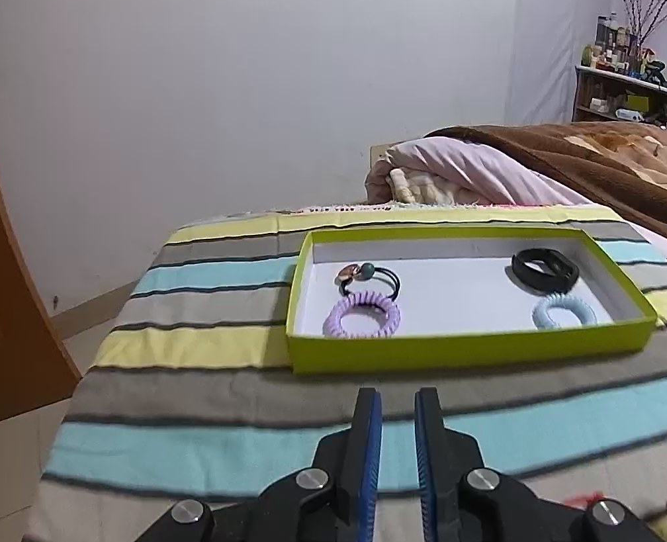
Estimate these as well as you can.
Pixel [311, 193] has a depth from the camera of 58.1 in.
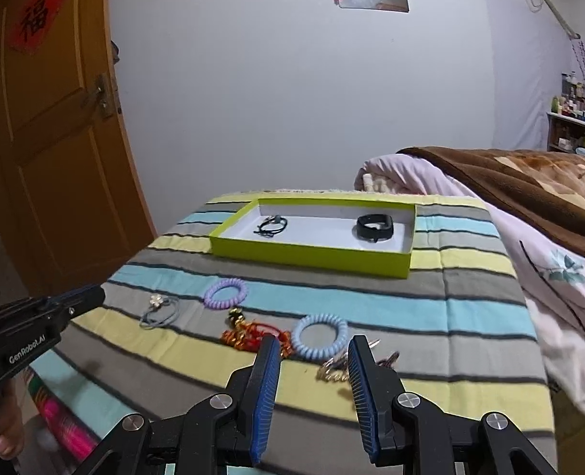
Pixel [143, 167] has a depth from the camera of 53.2 in.
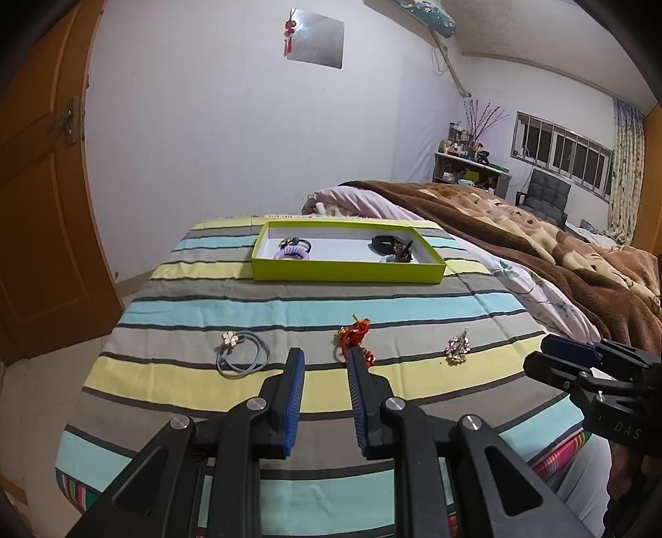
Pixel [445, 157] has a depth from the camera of 84.5 in.
